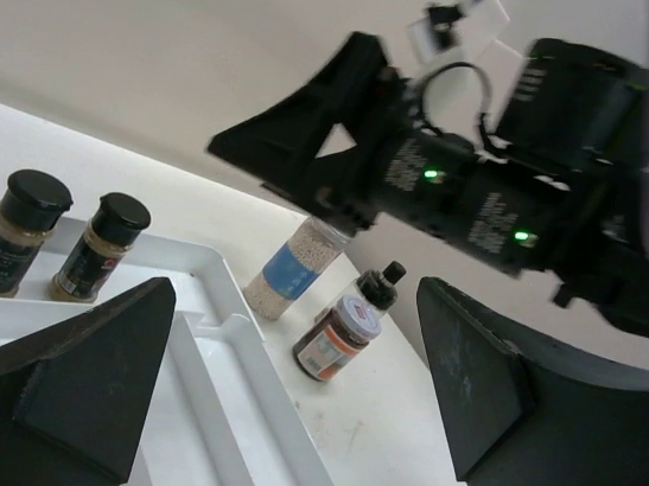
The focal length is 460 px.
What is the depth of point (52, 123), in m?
0.589
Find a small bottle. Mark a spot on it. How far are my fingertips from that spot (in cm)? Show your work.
Where the fingertips would meet: at (293, 288), depth ≈ 14.9 cm
Small bottle: at (112, 230), depth ≈ 34.7 cm
Ahead = object depth − fingertip depth = 34.7 − 14.9 = 19.8 cm
Right of the fingertips ≈ -14.3 cm
Down from the fingertips ≈ -2.1 cm
Straight-line distance = √(ahead² + right² + down²) = √(19.8² + (-14.3)² + (-2.1)²) = 24.5 cm
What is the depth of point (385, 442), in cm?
55.2
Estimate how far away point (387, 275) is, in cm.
61.8
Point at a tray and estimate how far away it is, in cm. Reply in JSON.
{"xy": [226, 443], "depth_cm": 36.5}
